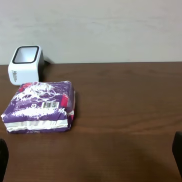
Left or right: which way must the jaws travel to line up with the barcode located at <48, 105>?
It's left for the barcode located at <48, 105>.
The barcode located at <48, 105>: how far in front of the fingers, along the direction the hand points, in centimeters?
Still 19.6 cm.
